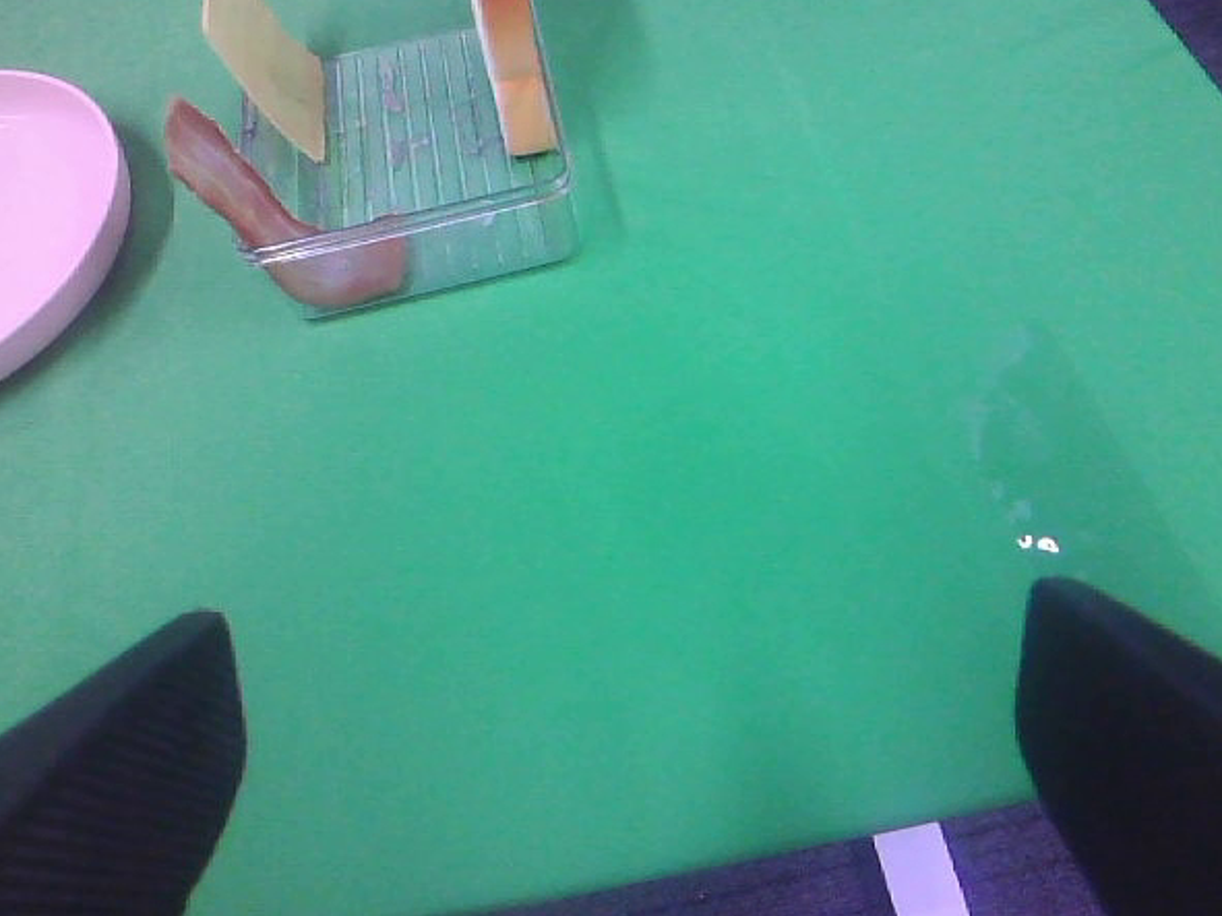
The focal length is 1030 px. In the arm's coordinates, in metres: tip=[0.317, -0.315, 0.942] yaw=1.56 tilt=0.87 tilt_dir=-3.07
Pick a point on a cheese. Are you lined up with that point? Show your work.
Cheese: at (522, 114)
Going straight down, the gripper lands at: (656, 851)
Error right in the picture ≈ -0.050 m
Error up in the picture ≈ 0.287 m
Picture right, in the arm's axes = (cos(yaw), sin(yaw)) = (cos(1.56), sin(1.56)) = (0.011, 1.000)
Picture up, in the arm's axes = (-sin(yaw), cos(yaw)) = (-1.000, 0.011)
Move = error right × picture right + error up × picture up = -0.050 × (0.011, 1.000) + 0.287 × (-1.000, 0.011) = (-0.288, -0.047) m
Goal = tip + move = (0.317, -0.315) + (-0.288, -0.047) = (0.029, -0.362) m
Length of the move = √((-0.288)² + (-0.047)²) = 0.292 m
Lined up (within 0.02 m)? 0.292 ≥ 0.02, so no
